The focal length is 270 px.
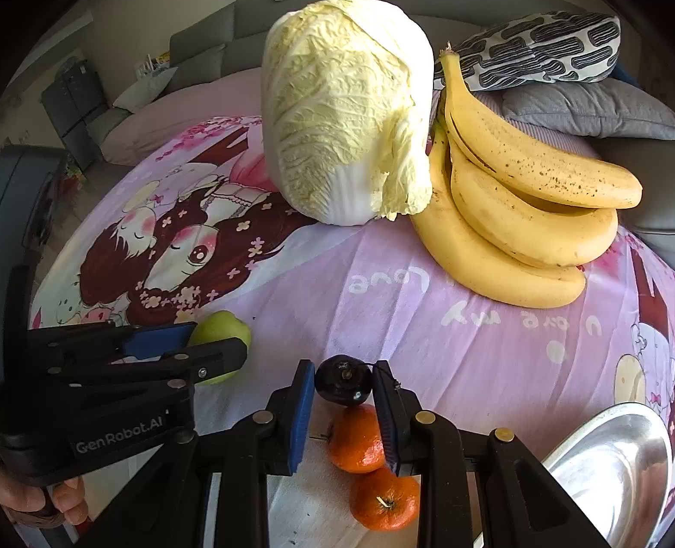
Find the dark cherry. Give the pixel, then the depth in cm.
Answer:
(343,380), 11.1 cm

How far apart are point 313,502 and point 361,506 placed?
0.116ft

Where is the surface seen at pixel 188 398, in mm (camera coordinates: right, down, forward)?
(-50, 40, 71)

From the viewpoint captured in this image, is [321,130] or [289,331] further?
[289,331]

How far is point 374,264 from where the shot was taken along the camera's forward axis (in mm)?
186

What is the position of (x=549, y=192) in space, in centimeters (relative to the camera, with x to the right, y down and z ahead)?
(12.9, -5.4, 11.8)

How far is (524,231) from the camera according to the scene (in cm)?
12.8

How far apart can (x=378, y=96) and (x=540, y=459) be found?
219 mm

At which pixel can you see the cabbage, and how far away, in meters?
(344, 111), 0.108 meters

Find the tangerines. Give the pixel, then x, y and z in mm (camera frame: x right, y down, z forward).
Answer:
(357,442), at (9, 77, 104)

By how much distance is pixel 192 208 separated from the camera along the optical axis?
0.253 m

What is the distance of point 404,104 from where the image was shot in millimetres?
109

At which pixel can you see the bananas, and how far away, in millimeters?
(521,218), 128 millimeters

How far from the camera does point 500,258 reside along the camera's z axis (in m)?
0.151

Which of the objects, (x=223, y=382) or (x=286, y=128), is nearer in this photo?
(x=286, y=128)

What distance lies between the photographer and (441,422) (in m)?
0.069

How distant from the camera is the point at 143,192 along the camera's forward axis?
0.965ft

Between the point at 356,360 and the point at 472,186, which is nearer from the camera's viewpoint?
the point at 356,360

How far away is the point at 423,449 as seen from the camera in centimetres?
6.3

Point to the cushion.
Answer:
(546, 46)

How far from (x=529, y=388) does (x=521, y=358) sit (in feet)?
0.069

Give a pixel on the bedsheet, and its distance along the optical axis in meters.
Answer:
[422, 321], 0.160 meters

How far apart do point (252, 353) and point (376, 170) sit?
13.7 centimetres
